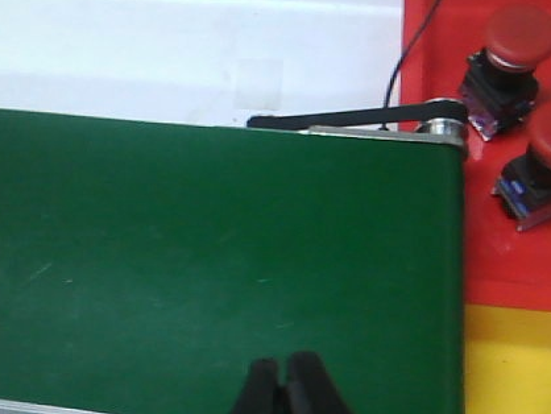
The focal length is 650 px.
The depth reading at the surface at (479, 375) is 33.7 centimetres.
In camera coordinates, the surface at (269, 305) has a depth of 29.1 centimetres.
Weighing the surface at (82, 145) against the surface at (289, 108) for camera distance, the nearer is the surface at (82, 145).
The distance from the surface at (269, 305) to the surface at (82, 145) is 12.9 centimetres.
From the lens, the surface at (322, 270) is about 29.7 centimetres away.
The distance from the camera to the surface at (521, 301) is 32.3 centimetres.
